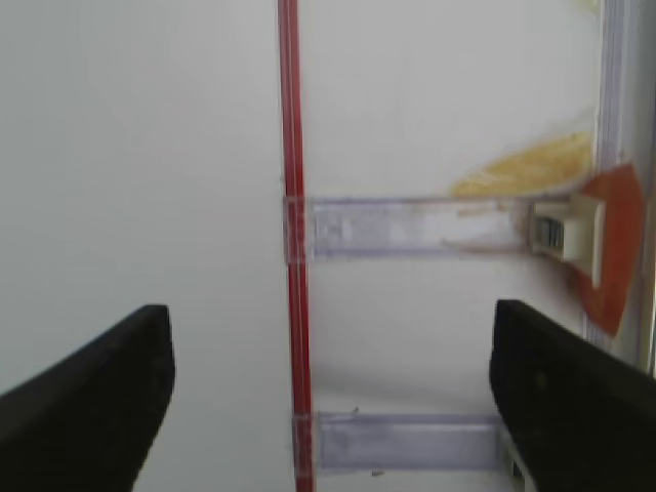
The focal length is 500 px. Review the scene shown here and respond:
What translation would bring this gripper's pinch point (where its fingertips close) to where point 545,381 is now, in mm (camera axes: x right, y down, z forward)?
(39, 2, -27)

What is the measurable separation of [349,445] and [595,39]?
0.875ft

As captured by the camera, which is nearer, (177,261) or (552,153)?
(552,153)

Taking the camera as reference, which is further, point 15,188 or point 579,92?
point 15,188

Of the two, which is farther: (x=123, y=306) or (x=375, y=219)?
(x=123, y=306)

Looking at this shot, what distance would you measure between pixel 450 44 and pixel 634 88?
97 millimetres

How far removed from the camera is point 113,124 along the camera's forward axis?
28.6cm

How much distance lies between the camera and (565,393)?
87mm

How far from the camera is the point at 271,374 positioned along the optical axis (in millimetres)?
306

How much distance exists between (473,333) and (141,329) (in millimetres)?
228

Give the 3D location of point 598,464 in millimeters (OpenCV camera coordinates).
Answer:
(41, 37, 77)

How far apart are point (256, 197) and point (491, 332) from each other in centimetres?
15.6

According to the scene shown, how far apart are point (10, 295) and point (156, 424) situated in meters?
0.25

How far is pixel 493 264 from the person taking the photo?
0.929 ft

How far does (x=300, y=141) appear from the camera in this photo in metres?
0.28

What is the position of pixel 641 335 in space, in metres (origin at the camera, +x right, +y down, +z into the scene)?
(0.172, 0.062, 0.279)

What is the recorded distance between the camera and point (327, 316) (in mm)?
296

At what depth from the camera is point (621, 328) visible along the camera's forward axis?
282 millimetres

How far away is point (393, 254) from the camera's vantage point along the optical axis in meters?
0.29

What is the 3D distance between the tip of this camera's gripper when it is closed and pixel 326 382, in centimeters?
19.6

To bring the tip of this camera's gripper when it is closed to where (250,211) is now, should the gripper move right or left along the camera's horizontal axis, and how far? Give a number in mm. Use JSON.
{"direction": "left", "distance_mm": 46}

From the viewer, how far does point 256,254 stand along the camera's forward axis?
0.29 m

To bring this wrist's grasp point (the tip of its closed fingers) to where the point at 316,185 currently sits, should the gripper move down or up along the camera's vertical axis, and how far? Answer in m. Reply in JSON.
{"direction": "up", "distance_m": 0.049}

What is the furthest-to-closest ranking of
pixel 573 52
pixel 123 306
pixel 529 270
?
pixel 123 306 → pixel 529 270 → pixel 573 52

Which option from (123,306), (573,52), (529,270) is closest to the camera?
(573,52)

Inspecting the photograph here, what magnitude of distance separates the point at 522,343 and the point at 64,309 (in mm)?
289

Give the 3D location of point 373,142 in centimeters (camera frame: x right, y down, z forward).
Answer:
(2.4, -4.4, 27.7)
